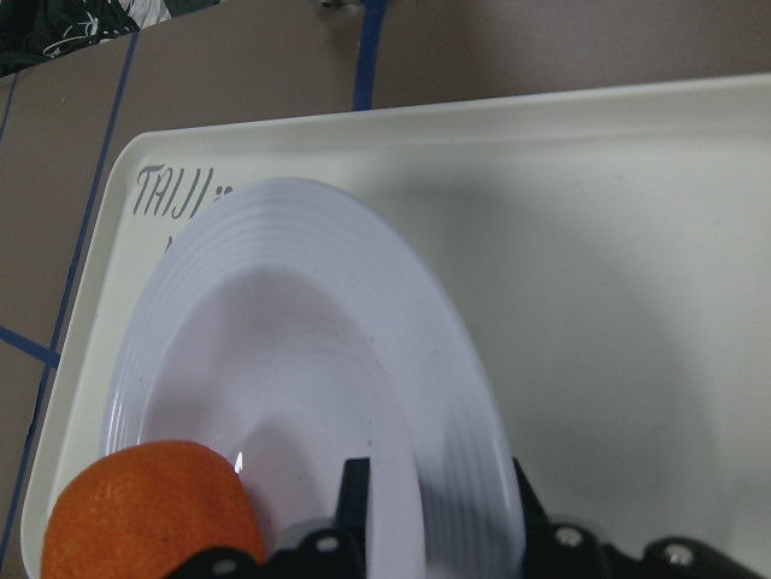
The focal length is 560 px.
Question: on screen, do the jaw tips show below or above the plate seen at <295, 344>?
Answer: below

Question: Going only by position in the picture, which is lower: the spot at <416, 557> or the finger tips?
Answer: the spot at <416, 557>

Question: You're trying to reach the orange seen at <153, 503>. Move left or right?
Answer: left

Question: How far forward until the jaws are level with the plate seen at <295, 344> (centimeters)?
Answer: 2.2 centimeters

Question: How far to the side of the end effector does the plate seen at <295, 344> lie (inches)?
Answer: 1.6 inches to the left

